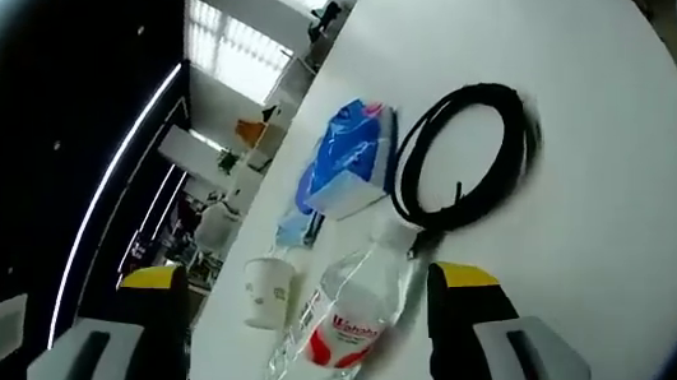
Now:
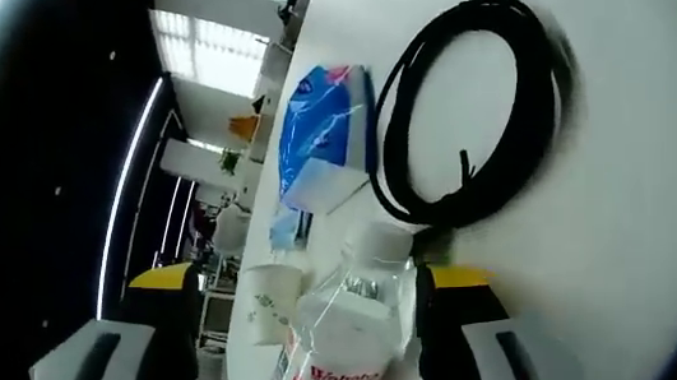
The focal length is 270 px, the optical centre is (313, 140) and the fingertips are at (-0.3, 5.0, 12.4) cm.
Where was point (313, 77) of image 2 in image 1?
[352, 107]
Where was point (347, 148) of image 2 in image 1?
[373, 168]
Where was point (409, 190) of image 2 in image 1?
[417, 204]
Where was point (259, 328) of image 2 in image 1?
[260, 313]
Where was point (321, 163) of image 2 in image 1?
[350, 177]
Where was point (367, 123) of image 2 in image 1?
[389, 152]
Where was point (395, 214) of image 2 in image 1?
[406, 218]
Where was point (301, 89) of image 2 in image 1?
[341, 115]
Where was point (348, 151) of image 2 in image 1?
[373, 170]
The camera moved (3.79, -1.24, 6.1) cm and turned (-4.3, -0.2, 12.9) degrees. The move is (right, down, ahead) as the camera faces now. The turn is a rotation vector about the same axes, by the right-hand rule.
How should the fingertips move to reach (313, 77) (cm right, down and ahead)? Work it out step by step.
In image 1: (352, 107)
Lens distortion: small
Without the rotation = (352, 107) rotated by (4.3, 0.2, -12.9) degrees = (343, 78)
Disparity in x = 343 - 313 = 30 px
Pixels from centre = 343 - 313 = 30 px
Depth = (focal length * move right - pixels from centre * move ahead) / disparity = (270 * 3.79 - 30 * 6.1) / 30 = (1023.3 - 183) / 30 = 840.3 / 30 = 28.0 cm
Right of the camera ~ 0.0 cm
Down from the camera ~ -6.7 cm
From the fingertips = (right, down, depth) - fingertips = (0.0, -6.7, 28.0) - (-0.3, 5.0, 12.4) = (0.3, -11.7, 15.6) cm
Between the fingers? no
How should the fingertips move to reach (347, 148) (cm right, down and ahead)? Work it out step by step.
In image 1: (373, 168)
Lens distortion: small
Without the rotation = (373, 168) rotated by (4.3, 0.2, -12.9) degrees = (376, 134)
Disparity in x = 376 - 347 = 29 px
Pixels from centre = 376 - 313 = 63 px
Depth = (focal length * move right - pixels from centre * move ahead) / disparity = (270 * 3.79 - 63 * 6.1) / 29 = (1023.3 - 384.3) / 29 = 639 / 29 = 22.0 cm
Right of the camera = (x - centre x) * depth / focal length = (347 - 313) * 22.0 / 270 = 2.8 cm
Down from the camera = (y - centre y) * depth / focal length = (148 - 140) * 22.0 / 270 = 0.7 cm
From the fingertips = (right, down, depth) - fingertips = (2.8, 0.7, 22.0) - (-0.3, 5.0, 12.4) = (3.1, -4.3, 9.6) cm
Between the fingers? no
